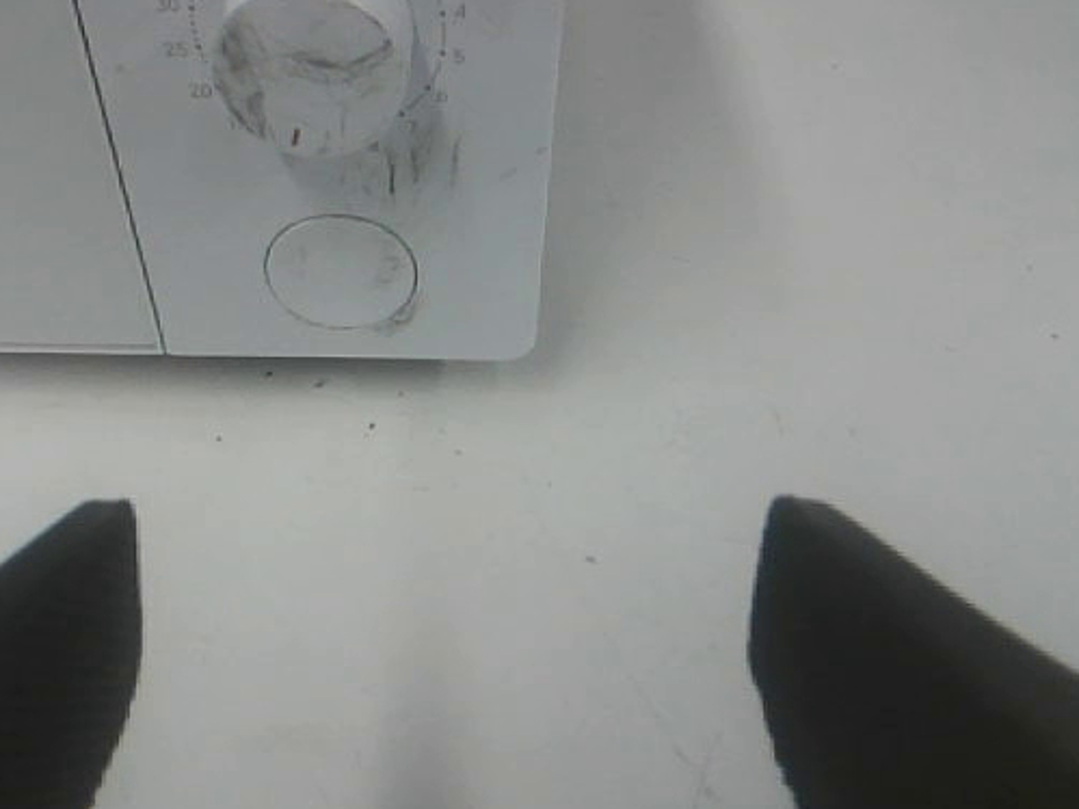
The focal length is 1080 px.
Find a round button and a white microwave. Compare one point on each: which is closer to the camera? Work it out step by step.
Round button: at (340, 271), depth ≈ 25.2 cm
White microwave: at (180, 87), depth ≈ 21.9 cm
Comparison: 21.9 < 25.2
Answer: white microwave
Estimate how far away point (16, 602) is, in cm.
9.1
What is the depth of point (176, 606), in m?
0.239
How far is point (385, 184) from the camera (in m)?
0.234
